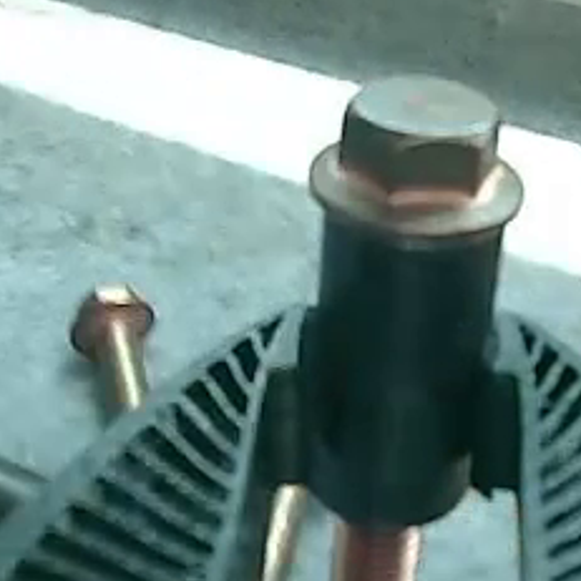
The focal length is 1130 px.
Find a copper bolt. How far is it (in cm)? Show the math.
Pixel: (111, 323)
Opposite edges: (104, 405), (117, 285)
Apparent span = √((117 − 104)² + (405 − 285)²) = 121 px
True span ≈ 2.9 cm
Depth = focal length × true span / apparent span = 1130 × 2.9 / 121 = 27.1 cm
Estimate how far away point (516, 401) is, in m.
0.112
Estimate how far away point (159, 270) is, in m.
0.312
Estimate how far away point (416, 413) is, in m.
0.115
